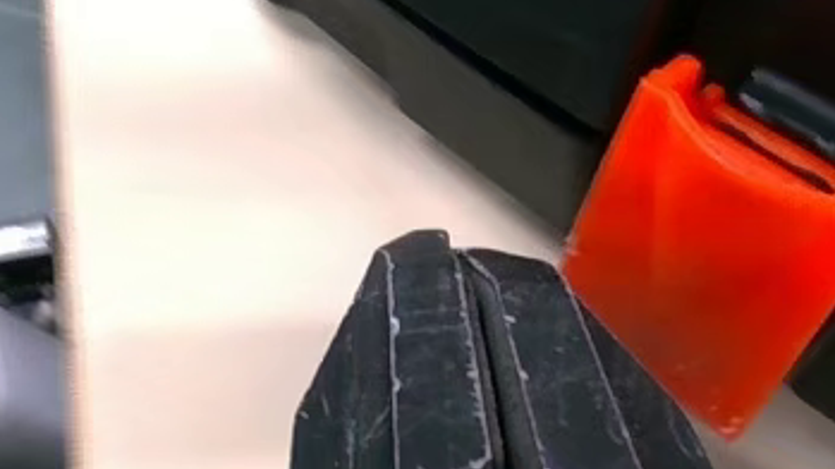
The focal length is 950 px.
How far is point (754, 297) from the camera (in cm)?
9.5
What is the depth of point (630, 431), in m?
0.066
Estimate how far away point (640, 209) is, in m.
0.099
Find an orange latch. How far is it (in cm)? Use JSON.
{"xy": [730, 235], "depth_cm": 9.2}
